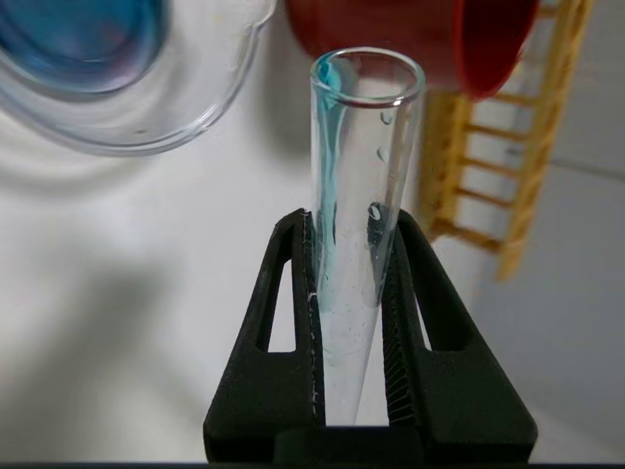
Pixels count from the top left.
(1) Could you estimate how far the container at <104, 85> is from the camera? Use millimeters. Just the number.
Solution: 150
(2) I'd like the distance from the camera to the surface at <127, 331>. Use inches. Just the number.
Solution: 7.5
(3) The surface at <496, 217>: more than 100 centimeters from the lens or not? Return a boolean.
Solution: False
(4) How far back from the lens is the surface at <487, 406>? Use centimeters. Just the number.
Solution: 10.4
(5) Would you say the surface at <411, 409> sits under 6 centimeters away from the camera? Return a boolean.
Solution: False
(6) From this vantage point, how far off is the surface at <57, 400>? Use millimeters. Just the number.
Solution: 175
